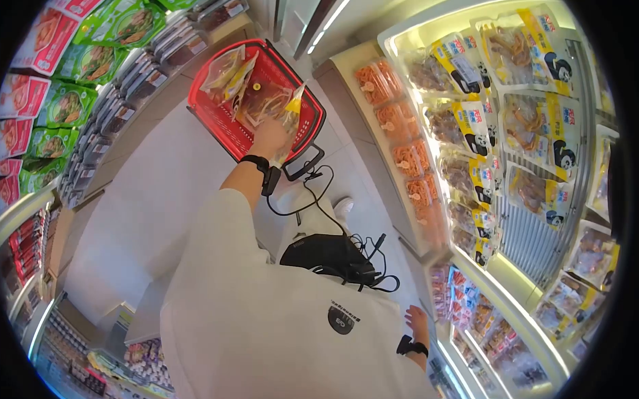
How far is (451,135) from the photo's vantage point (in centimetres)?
61.2

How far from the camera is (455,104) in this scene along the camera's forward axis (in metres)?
0.517

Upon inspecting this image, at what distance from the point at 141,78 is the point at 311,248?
80.0 centimetres

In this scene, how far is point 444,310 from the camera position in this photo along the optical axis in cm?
159.7

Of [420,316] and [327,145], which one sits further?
[327,145]

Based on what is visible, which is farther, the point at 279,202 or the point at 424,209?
the point at 424,209

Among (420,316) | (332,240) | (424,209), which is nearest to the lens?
(332,240)

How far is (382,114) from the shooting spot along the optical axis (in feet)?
2.467

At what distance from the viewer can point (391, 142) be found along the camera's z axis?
2.704 ft

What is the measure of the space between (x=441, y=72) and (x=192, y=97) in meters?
0.847

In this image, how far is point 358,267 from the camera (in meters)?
0.399

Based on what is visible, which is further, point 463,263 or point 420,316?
point 463,263

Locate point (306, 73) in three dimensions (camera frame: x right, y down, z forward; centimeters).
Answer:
(-6.3, -72.1, 104.7)

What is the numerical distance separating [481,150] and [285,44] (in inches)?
42.65

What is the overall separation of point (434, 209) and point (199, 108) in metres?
1.155

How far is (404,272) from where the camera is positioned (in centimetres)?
179.9

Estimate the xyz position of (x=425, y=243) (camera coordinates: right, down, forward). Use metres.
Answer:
(0.650, 0.269, 1.155)

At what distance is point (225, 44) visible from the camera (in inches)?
24.38

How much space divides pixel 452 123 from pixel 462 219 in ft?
1.557

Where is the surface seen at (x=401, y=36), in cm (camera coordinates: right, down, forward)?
(32.7, -61.1, 57.4)

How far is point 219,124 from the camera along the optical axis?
2.372 feet

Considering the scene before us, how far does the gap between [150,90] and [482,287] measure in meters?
1.878

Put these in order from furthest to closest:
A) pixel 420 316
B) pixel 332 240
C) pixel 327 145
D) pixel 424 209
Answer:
pixel 327 145
pixel 424 209
pixel 420 316
pixel 332 240
